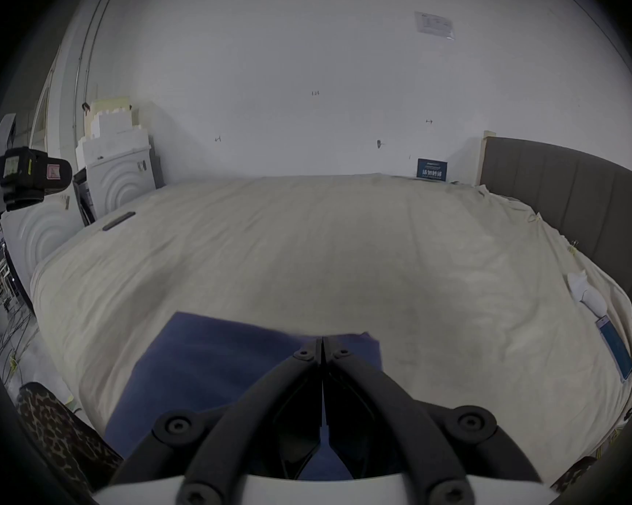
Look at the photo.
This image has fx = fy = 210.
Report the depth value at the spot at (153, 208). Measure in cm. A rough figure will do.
68 centimeters

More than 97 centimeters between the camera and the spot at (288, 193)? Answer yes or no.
No

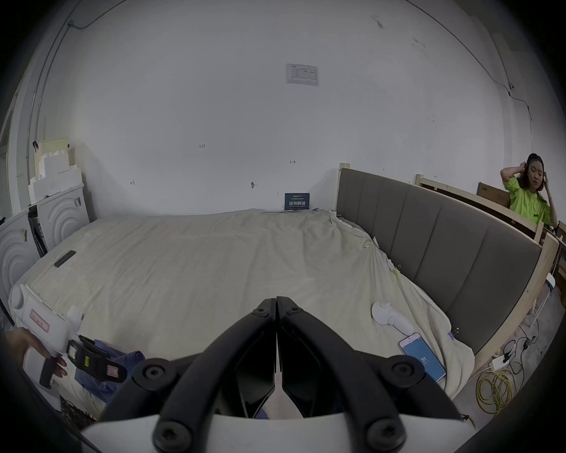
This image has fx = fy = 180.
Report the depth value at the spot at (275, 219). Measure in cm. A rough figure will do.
103 centimeters

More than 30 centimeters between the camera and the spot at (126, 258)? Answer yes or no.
Yes

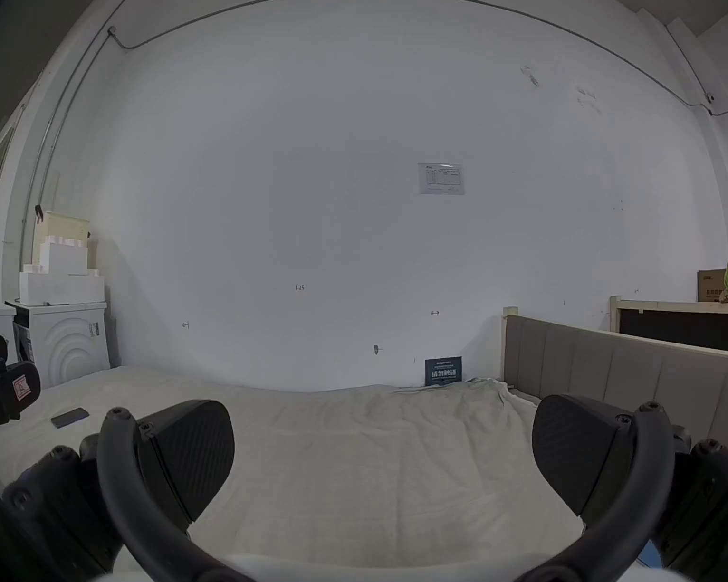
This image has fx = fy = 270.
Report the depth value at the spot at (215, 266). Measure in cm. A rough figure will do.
121 centimeters

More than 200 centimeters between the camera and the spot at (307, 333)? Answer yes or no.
No

